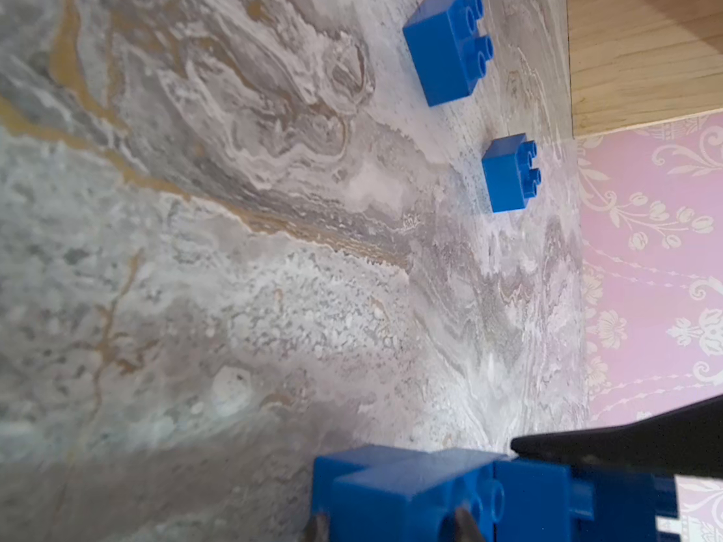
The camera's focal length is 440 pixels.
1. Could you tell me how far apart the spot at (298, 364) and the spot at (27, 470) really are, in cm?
5.8 cm.
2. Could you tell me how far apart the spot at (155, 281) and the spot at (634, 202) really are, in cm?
66.6 cm.
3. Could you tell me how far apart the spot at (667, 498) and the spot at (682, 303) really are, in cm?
57.1 cm.
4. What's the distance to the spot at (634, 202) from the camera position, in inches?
23.3 in.
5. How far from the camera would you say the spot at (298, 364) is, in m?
0.115 m.
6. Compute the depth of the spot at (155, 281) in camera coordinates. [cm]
8.5 cm.
